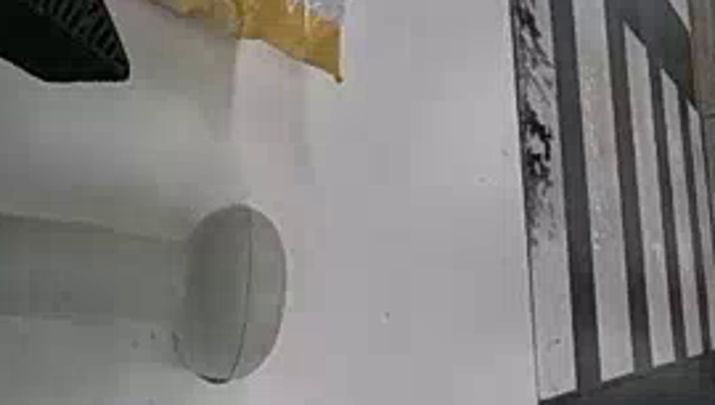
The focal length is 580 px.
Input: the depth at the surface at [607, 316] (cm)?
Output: 294.5 cm
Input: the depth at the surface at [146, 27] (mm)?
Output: 265 mm
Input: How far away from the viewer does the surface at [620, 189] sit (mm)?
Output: 3407 mm
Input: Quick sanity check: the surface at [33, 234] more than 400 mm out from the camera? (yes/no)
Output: no
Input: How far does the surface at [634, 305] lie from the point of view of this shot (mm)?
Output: 3310 mm
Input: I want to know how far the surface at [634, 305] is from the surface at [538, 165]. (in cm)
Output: 137.0 cm
